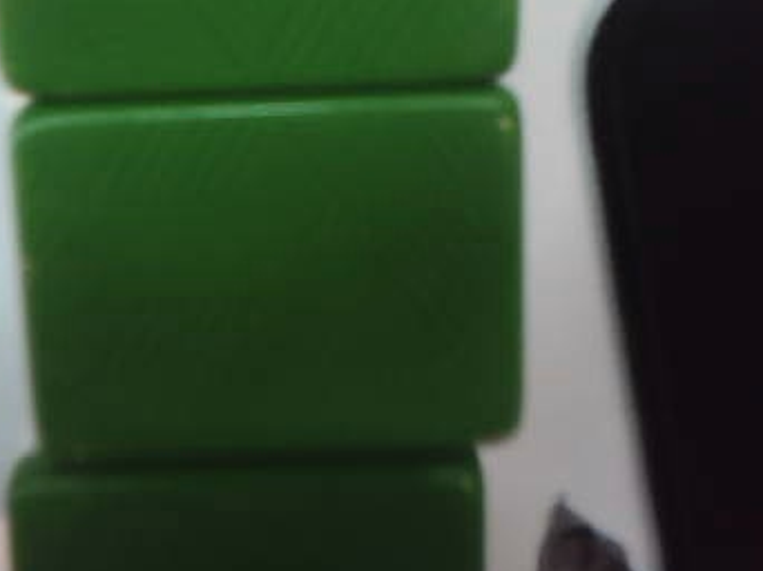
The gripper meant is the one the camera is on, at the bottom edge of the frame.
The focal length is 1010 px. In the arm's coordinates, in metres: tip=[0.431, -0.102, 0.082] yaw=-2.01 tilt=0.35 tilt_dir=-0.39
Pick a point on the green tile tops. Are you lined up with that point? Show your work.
Green tile tops: pixel (253, 273)
Where the gripper would land: (205, 544)
Offset right in the picture ≈ 0.004 m
Offset up in the picture ≈ 0.027 m
Picture right, in the arm's axes = (cos(yaw), sin(yaw)) = (cos(-2.01), sin(-2.01)) = (-0.425, -0.905)
Picture up, in the arm's axes = (-sin(yaw), cos(yaw)) = (0.905, -0.425)
Move = offset right × picture right + offset up × picture up = 0.004 × (-0.425, -0.905) + 0.027 × (0.905, -0.425) = (0.023, -0.015) m
New position = tip + move = (0.431, -0.102) + (0.023, -0.015) = (0.454, -0.117) m
Length of the move = √(0.023² + (-0.015)²) = 0.027 m
Lined up (within 0.02 m)? 0.027 ≥ 0.02, so no
